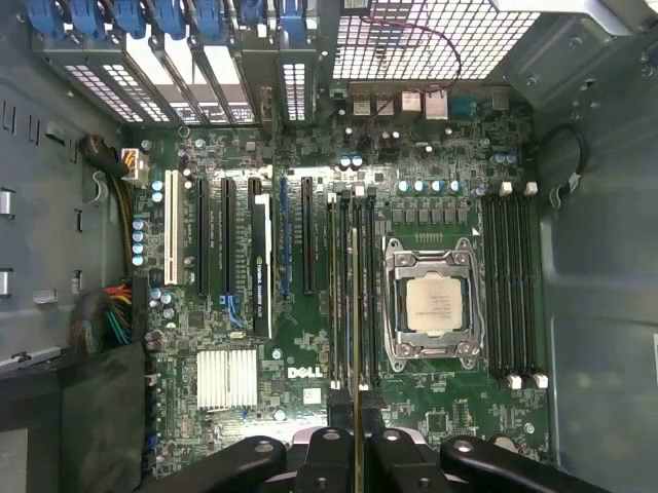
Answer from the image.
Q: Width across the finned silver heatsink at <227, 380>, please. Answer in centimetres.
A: 4 cm
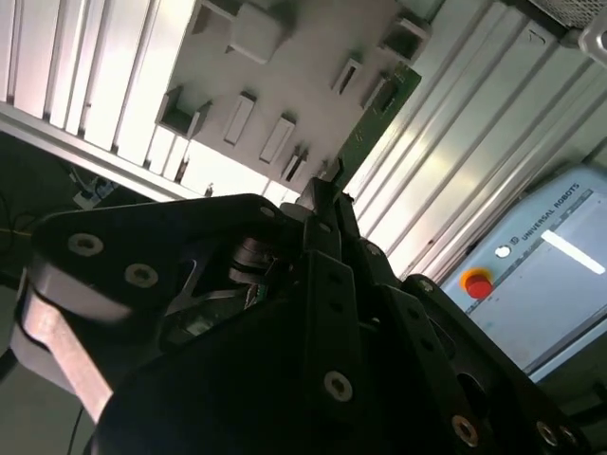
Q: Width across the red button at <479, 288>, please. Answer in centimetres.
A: 3 cm
